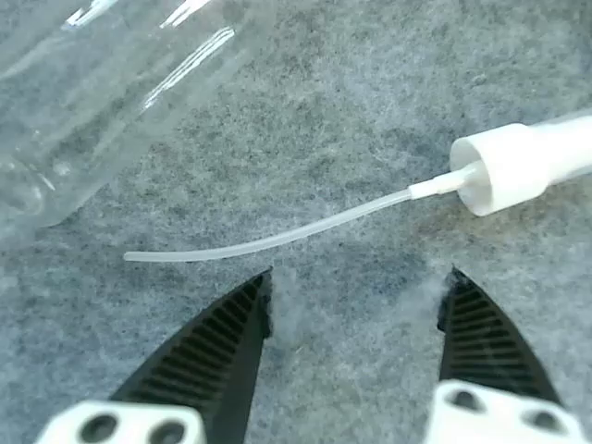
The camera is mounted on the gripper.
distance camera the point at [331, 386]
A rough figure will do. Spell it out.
thirteen centimetres

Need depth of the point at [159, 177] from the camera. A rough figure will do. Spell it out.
fourteen centimetres

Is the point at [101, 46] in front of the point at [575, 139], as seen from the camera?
no

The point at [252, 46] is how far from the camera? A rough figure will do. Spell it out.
thirteen centimetres

